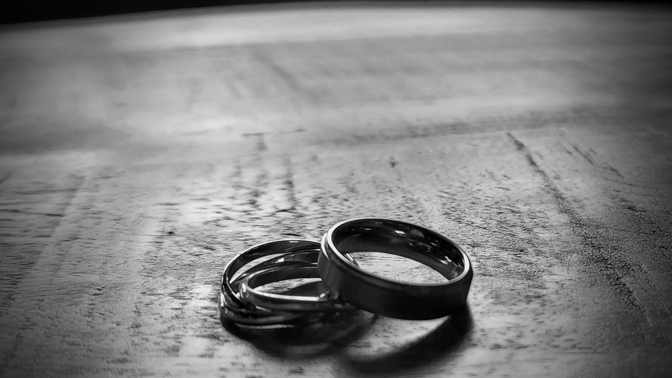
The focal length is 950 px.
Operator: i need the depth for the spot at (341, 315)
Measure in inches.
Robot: 5.3 in
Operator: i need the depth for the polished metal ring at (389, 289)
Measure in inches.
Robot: 5.0 in
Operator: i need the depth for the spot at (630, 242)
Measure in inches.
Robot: 6.2 in
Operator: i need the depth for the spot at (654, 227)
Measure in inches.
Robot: 6.4 in
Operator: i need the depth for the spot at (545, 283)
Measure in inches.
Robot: 5.7 in
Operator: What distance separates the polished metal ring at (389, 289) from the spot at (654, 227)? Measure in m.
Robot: 0.060 m
